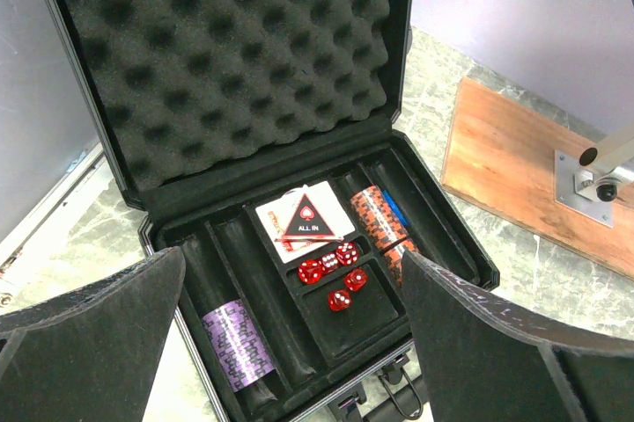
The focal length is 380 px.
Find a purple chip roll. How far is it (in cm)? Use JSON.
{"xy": [238, 346], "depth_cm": 31.7}
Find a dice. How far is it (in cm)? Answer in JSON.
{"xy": [347, 252], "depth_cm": 40.1}
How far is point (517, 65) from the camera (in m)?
0.634
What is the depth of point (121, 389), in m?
0.101
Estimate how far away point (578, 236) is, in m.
0.526
